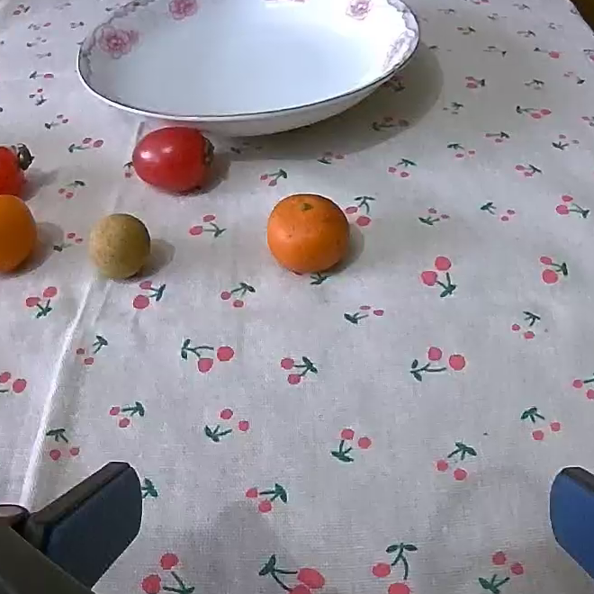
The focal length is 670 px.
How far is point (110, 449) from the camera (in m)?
0.205
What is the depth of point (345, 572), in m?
0.180
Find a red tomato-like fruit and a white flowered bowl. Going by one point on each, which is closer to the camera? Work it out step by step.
Red tomato-like fruit: pixel (174, 157), depth ~ 27.8 cm
White flowered bowl: pixel (234, 52), depth ~ 36.3 cm
Depths: 27.8 < 36.3
Answer: red tomato-like fruit
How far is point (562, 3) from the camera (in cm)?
44.4
